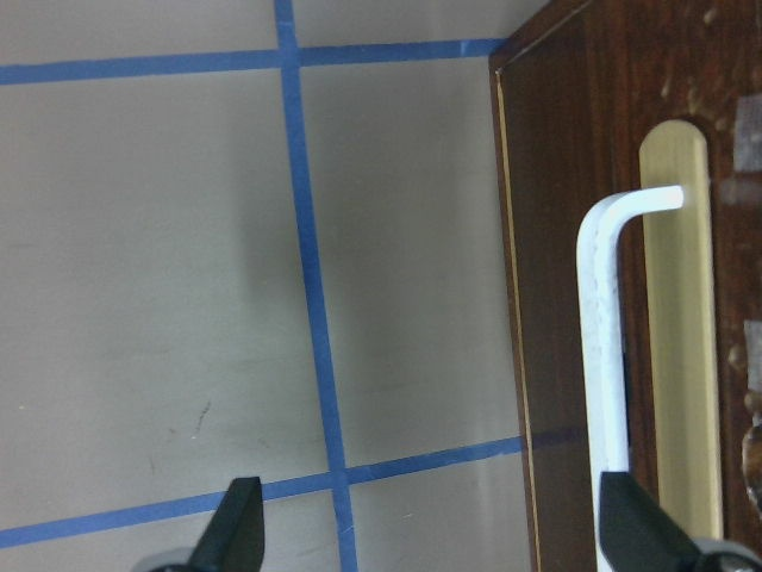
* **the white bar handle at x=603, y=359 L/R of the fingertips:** right
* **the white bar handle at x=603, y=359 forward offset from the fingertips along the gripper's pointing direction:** 2.6cm
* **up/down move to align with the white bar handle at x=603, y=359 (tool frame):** 3.1cm up
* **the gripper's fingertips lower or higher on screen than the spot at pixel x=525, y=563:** higher
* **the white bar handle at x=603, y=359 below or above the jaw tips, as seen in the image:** above
